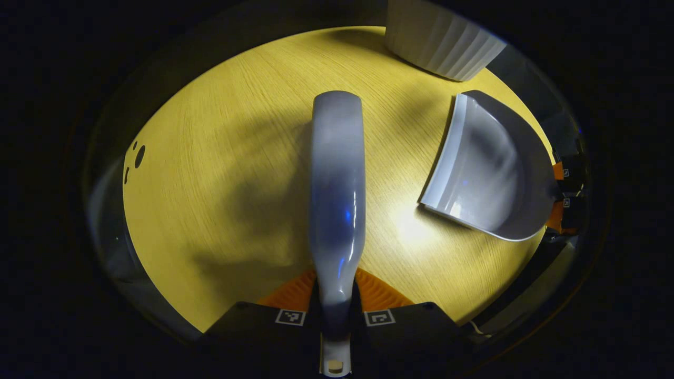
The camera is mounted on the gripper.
yellow wooden table position in the image: (x=221, y=173)
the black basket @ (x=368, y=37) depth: Not in frame.
